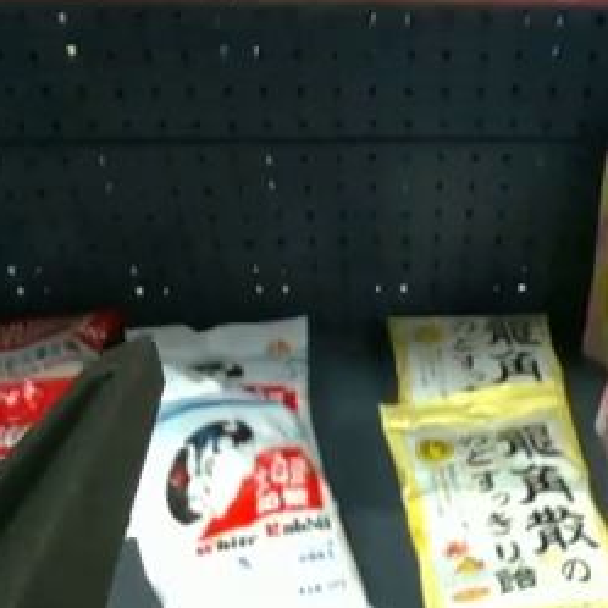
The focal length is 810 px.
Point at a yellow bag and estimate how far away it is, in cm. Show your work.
Position in the image: (516, 550)
Endpoints: (411, 534), (590, 494)
Apparent span = √((590 - 411)² + (534 - 494)²) = 183 px
True span ≈ 11.2 cm
Depth = focal length · true span / apparent span = 810 · 11.2 / 183 = 49.6 cm
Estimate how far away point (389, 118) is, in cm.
50.9
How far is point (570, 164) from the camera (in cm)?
53.7
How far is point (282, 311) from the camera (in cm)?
61.3
